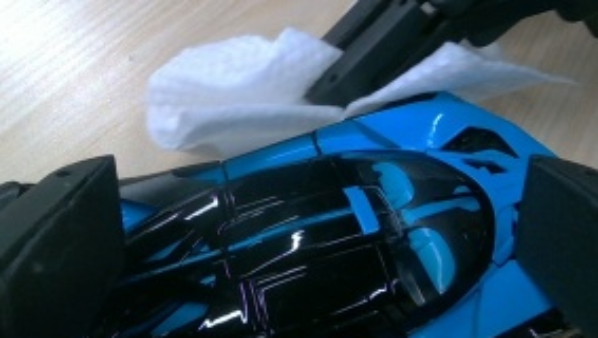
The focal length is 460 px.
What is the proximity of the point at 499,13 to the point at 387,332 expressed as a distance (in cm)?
7.6

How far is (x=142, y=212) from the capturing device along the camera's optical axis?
0.337 feet

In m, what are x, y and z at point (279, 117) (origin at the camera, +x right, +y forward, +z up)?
(-0.005, 0.123, 0.014)

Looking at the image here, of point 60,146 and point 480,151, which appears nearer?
point 480,151

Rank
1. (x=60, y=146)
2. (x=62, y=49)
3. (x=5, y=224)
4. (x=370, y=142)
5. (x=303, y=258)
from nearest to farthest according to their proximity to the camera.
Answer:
(x=5, y=224)
(x=303, y=258)
(x=370, y=142)
(x=60, y=146)
(x=62, y=49)

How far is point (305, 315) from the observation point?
0.092 m

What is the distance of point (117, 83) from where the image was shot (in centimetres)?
16.6

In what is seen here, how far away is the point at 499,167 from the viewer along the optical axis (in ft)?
0.357

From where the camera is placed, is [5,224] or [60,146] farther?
[60,146]

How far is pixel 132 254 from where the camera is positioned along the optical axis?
0.092m

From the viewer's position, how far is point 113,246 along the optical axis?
83 mm

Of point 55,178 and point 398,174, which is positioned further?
point 398,174

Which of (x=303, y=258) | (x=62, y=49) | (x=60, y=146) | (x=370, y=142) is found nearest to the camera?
(x=303, y=258)

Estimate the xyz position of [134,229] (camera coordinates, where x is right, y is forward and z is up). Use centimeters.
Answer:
(-3.7, 10.0, -1.3)

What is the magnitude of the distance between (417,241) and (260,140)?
0.050 m

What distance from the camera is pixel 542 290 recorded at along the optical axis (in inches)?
3.35

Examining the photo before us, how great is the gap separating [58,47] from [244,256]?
0.137m

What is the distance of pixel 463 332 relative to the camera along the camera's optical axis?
0.094 metres

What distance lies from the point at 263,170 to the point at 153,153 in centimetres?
5.3

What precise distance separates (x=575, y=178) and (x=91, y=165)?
0.083 m

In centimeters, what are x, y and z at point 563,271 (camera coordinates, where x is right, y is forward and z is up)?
(4.3, 7.8, -1.7)

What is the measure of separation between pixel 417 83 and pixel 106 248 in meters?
0.086

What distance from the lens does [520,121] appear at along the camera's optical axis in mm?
153
